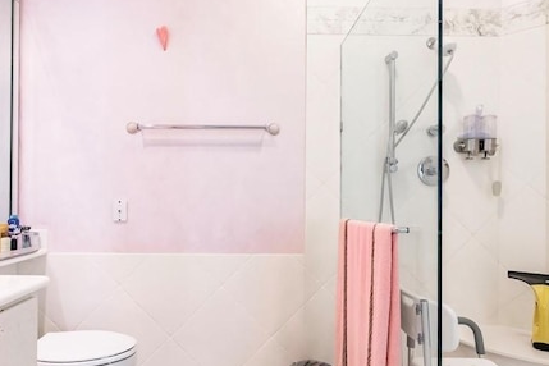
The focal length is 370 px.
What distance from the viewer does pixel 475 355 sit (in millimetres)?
1686

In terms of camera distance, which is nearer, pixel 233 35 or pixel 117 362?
pixel 117 362

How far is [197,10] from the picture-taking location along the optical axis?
1.91 metres

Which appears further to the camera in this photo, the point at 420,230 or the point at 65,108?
the point at 65,108

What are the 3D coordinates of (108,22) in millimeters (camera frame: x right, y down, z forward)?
(-843, -806, 1869)

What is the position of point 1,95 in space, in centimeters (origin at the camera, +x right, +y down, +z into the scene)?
(-130, -42, 170)

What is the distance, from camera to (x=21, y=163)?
180cm

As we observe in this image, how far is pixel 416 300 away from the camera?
1.07m

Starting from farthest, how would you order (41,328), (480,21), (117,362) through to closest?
(480,21) > (41,328) > (117,362)

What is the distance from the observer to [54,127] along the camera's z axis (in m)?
1.82

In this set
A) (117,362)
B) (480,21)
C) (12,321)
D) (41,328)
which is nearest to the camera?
(12,321)

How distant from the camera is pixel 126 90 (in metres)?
1.86

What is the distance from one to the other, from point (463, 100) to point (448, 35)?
14.0 inches

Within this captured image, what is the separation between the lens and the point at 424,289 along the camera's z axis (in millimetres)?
1036

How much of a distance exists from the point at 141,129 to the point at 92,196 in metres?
0.42

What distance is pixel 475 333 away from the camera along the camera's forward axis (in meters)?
1.54

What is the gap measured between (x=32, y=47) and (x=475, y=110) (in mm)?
2275

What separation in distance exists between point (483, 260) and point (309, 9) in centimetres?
157

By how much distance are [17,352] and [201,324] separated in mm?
977

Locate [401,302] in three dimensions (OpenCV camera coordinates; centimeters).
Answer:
(38, 36, 114)

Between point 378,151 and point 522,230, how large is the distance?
1.10 m

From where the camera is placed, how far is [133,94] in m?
1.86

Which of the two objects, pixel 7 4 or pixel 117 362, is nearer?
pixel 117 362
